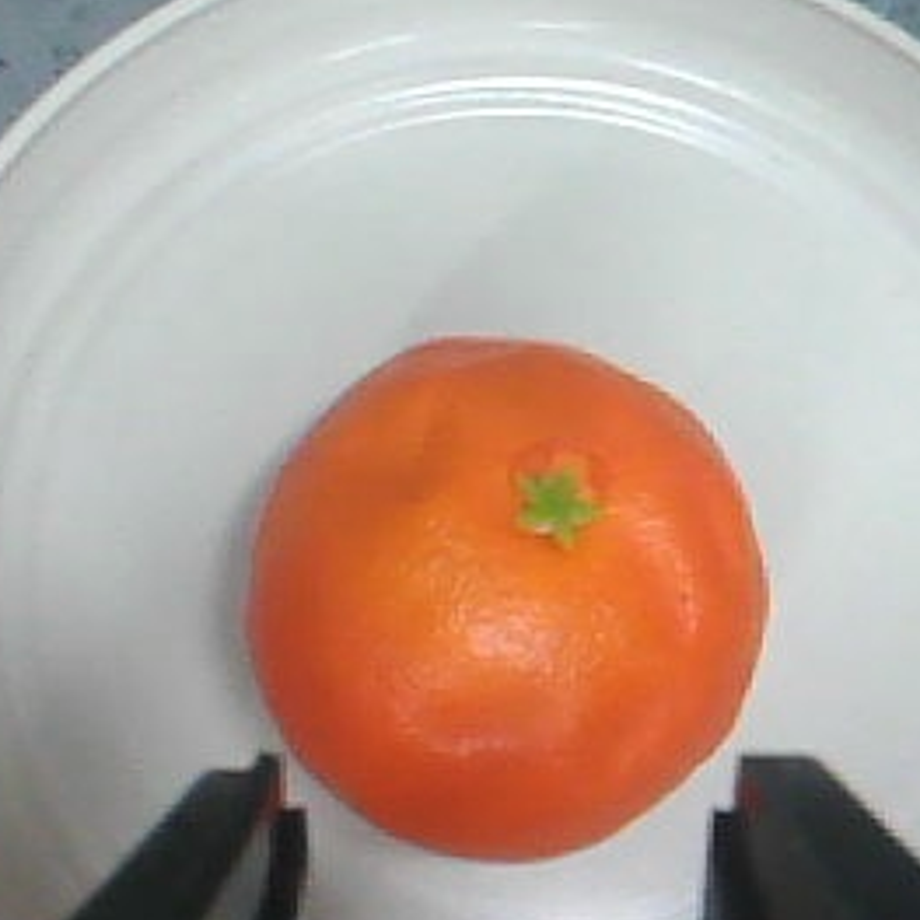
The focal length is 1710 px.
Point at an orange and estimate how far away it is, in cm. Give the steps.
Position in the image: (501, 620)
Endpoints: (274, 485), (737, 716)
Apparent size = √((737 − 274)² + (716 − 485)²) = 517 px
Physical size ≈ 6.8 cm
Distance = focal length × physical size ÷ apparent size = 1710 × 6.8 ÷ 517 = 22.5 cm
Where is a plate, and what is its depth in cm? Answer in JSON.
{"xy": [641, 148], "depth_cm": 28.8}
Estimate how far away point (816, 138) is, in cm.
28.6
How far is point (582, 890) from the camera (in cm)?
25.2
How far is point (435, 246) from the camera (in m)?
0.28
